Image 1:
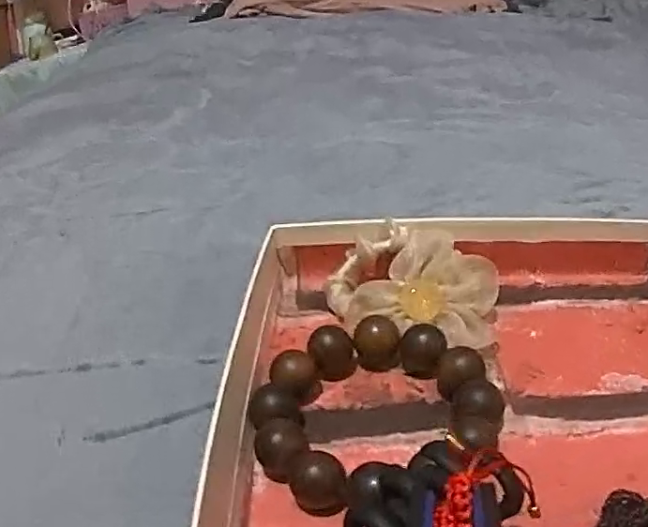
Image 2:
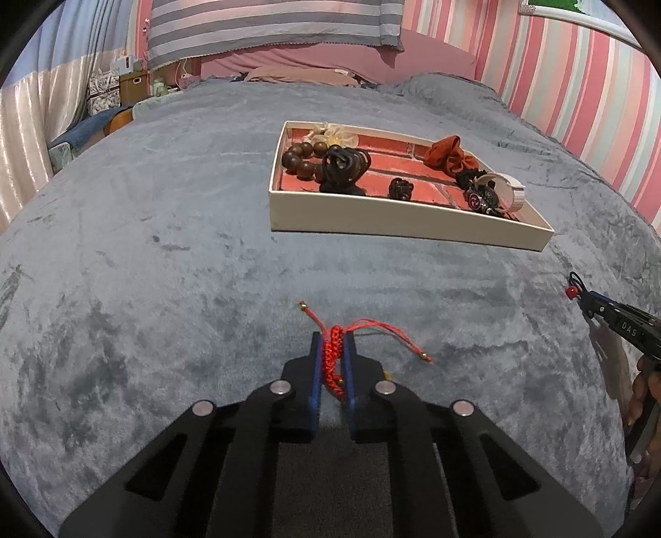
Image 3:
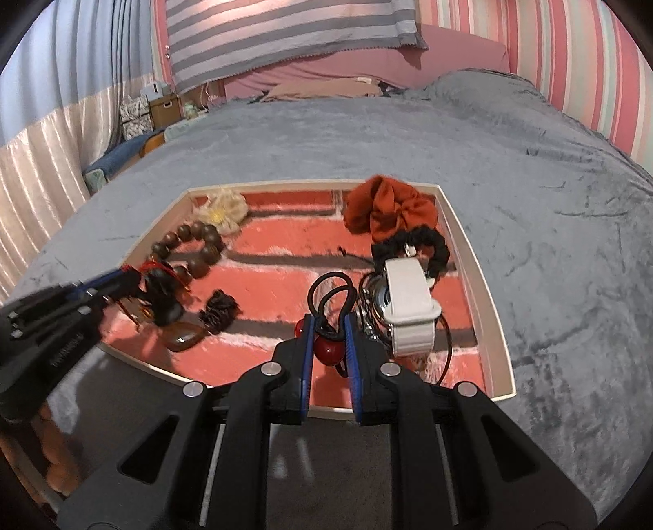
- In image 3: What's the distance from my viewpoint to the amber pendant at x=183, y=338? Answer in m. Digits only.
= 0.167
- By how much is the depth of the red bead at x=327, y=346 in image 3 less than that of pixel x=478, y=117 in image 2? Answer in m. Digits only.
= 0.635
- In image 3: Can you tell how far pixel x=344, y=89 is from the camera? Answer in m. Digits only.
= 1.189
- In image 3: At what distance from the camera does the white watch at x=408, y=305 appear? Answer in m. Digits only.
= 0.117
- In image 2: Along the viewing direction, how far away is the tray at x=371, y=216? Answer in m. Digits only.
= 0.193
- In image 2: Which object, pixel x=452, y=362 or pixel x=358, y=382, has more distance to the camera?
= pixel x=452, y=362
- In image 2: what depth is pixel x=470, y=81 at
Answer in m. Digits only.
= 1.176
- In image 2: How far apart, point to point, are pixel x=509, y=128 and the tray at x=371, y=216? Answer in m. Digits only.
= 0.869
